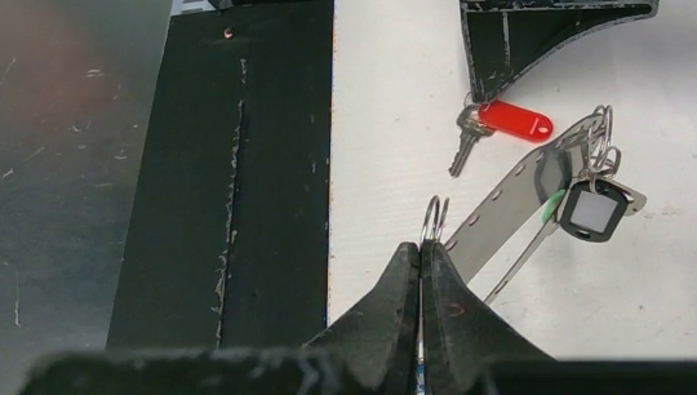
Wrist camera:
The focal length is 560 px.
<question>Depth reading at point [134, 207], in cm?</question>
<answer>Close to 37.5 cm.</answer>
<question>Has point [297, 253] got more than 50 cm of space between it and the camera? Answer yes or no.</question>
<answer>no</answer>
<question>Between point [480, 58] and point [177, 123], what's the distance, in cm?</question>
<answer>Roughly 21.0 cm in a straight line.</answer>
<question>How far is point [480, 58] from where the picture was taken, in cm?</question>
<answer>It's about 31.6 cm away.</answer>
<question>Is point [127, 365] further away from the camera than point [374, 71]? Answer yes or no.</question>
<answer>no</answer>
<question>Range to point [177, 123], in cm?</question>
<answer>Approximately 39.7 cm.</answer>
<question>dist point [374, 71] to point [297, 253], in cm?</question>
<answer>Approximately 13.6 cm.</answer>
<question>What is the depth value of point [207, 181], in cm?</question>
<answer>I'd estimate 37.2 cm.</answer>
